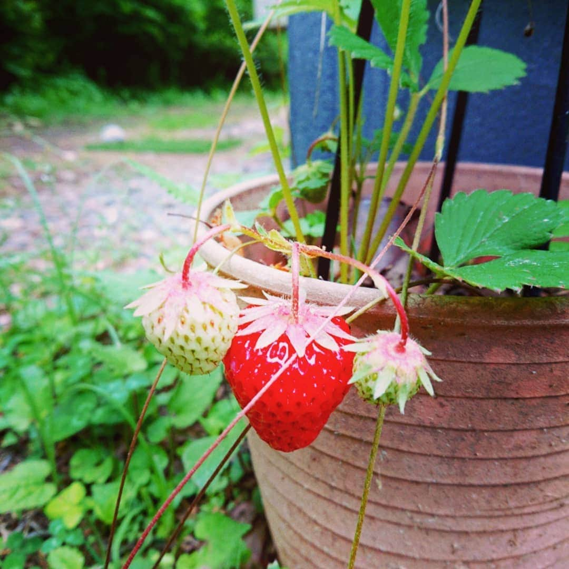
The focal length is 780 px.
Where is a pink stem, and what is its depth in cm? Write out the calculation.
Location: (264, 388)
Endpoints: (125, 567), (424, 188)
Size in pixels = √((424 − 125)² + (567 − 188)²) = 483 px
Real size ≈ 10.0 cm
Distance = focal length × real size ÷ size in pixels = 780 × 10.0 ÷ 483 = 16.1 cm
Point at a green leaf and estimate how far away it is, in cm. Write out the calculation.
Location: (492, 225)
Endpoints: (435, 234), (560, 213)
Size in pixels = √((560 − 435)² + (234 − 213)²) = 127 px
Real size ≈ 3.2 cm
Distance = focal length × real size ÷ size in pixels = 780 × 3.2 ÷ 127 = 19.7 cm
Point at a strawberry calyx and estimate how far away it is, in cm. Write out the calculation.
Location: (184, 296)
Endpoints: (125, 307), (244, 284)
Size in pixels = √((244 − 125)² + (307 − 284)²) = 121 px
Real size ≈ 2.6 cm
Distance = focal length × real size ÷ size in pixels = 780 × 2.6 ÷ 121 = 16.8 cm
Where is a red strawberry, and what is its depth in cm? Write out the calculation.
Location: (299, 381)
Endpoints: (283, 298), (296, 449)
Size in pixels = √((296 − 283)² + (449 − 298)²) = 152 px
Real size ≈ 3.3 cm
Distance = focal length × real size ÷ size in pixels = 780 × 3.3 ÷ 152 = 16.9 cm
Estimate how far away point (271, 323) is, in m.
0.171
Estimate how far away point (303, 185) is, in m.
0.251
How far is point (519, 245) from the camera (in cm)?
19.9
